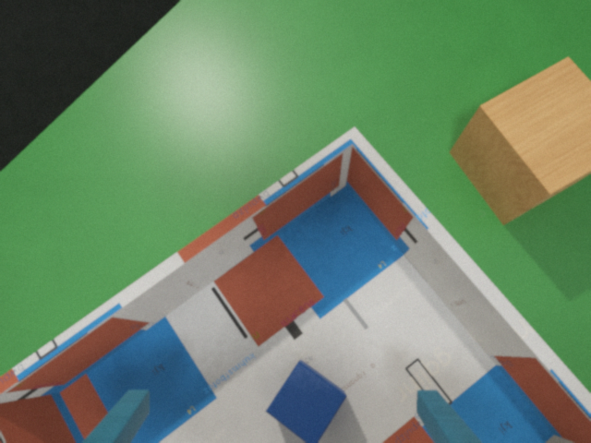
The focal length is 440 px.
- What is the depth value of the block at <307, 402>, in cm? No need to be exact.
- About 22 cm from the camera.
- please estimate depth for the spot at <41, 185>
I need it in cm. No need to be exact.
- About 30 cm.
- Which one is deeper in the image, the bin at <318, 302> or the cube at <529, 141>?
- The bin.
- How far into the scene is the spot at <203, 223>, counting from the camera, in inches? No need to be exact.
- 11 in.
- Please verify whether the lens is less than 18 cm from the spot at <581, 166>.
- No.
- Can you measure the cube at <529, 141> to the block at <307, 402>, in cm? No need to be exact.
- Approximately 18 cm.
